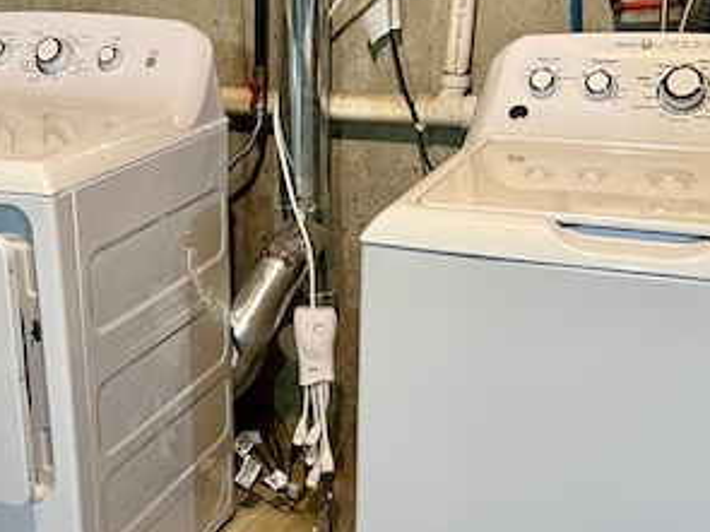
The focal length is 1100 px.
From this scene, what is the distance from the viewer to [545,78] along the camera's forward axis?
1.78 m

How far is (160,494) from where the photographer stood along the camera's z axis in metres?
1.94

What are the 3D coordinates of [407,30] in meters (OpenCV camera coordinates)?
(0.10, -0.45, 2.16)

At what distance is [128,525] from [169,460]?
6.3 inches

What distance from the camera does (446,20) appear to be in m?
2.12

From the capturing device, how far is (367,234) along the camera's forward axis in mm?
1320

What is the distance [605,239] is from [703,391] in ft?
0.65

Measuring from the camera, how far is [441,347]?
132cm

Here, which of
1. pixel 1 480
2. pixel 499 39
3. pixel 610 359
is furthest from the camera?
pixel 499 39

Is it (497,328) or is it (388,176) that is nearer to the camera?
(497,328)

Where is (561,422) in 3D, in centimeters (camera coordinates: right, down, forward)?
(24, 18, 130)

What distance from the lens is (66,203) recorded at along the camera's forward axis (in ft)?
5.03

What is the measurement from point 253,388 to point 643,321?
4.28ft

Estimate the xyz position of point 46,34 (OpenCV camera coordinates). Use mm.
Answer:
(-584, -437, 2085)

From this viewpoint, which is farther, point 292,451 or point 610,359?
point 292,451

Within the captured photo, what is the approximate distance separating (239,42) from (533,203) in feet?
3.57

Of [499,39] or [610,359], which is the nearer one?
[610,359]

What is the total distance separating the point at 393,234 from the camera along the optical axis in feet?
4.26

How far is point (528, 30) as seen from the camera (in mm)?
2072

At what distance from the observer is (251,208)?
2337 mm

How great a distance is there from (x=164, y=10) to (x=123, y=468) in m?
0.99

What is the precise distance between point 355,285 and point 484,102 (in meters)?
0.62

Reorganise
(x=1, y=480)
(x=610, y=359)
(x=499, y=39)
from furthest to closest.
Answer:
(x=499, y=39)
(x=1, y=480)
(x=610, y=359)
